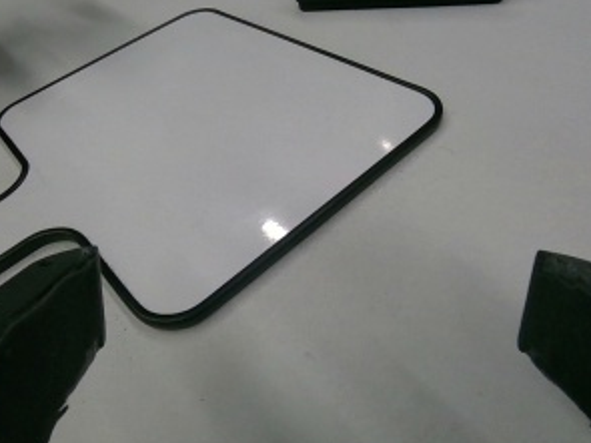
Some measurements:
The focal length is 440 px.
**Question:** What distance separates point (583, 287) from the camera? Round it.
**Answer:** Roughly 7 cm.

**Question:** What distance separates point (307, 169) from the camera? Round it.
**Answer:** Roughly 19 cm.

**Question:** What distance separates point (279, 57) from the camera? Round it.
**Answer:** Roughly 25 cm.

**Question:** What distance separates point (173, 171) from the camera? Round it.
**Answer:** Roughly 20 cm.

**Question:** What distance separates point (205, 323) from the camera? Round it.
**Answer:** Roughly 15 cm.

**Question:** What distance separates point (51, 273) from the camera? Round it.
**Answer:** Roughly 7 cm.

